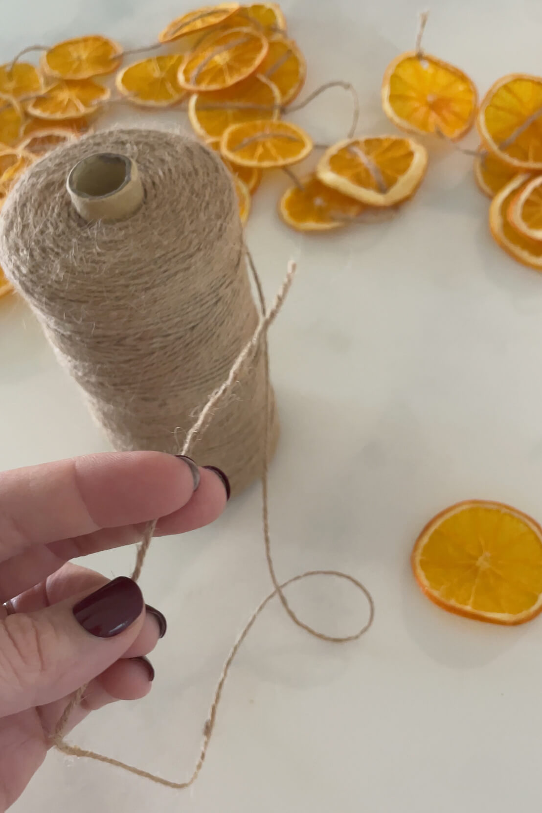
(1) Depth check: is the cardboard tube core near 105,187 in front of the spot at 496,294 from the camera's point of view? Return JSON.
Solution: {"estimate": true}
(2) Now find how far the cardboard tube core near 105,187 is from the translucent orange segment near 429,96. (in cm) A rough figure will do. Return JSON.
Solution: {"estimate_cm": 30}
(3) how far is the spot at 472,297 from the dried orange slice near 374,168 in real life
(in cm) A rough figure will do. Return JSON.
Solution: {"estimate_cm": 10}
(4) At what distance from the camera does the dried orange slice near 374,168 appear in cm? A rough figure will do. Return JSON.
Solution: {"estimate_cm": 52}
